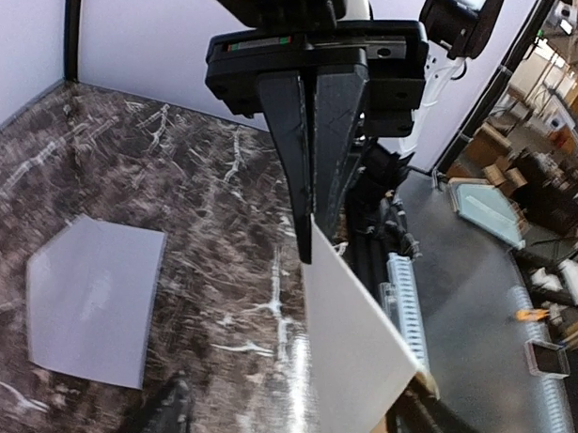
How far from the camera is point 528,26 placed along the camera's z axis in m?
0.495

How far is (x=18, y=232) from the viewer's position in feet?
1.106

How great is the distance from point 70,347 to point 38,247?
15.0 cm

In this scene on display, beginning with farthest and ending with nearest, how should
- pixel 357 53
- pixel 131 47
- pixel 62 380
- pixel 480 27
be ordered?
pixel 131 47 → pixel 480 27 → pixel 62 380 → pixel 357 53

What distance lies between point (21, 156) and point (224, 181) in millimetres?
379

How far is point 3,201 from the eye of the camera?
0.355m

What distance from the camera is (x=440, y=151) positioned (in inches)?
30.51

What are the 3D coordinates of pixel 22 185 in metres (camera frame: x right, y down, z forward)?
(-0.421, -0.049, 0.387)

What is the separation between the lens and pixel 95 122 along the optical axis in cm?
54.2

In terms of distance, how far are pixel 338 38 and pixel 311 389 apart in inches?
14.16

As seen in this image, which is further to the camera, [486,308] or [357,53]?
[486,308]

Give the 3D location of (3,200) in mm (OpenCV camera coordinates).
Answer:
(-434, -24, 356)

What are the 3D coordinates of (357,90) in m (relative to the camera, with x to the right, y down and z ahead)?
(0.026, -0.048, 0.116)

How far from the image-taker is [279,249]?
482mm

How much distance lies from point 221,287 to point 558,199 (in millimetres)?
3746

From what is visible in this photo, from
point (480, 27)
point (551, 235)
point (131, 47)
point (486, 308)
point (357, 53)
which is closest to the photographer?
point (357, 53)

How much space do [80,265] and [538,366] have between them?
81.3cm

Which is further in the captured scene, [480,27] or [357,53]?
[480,27]

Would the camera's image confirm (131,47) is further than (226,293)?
Yes

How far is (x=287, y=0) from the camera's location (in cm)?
8.3

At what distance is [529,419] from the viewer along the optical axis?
1.257ft

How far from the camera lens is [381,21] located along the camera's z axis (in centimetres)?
11.9

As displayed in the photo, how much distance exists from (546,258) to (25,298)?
3.819 feet
